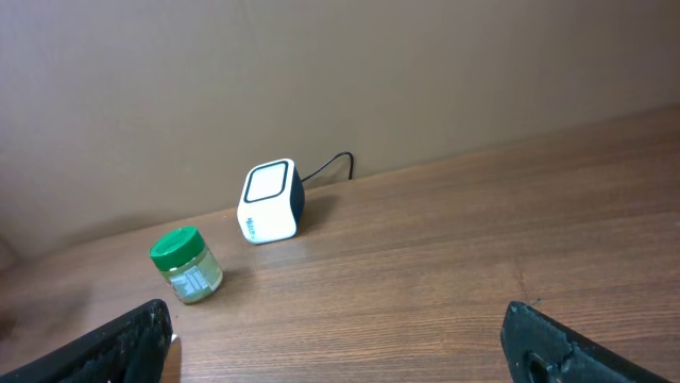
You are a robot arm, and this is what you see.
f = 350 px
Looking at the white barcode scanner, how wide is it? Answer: around 10.6 centimetres
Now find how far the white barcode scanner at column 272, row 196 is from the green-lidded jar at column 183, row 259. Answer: around 15.4 centimetres
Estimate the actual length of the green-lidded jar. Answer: around 9.6 centimetres
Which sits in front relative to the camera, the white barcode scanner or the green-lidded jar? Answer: the green-lidded jar
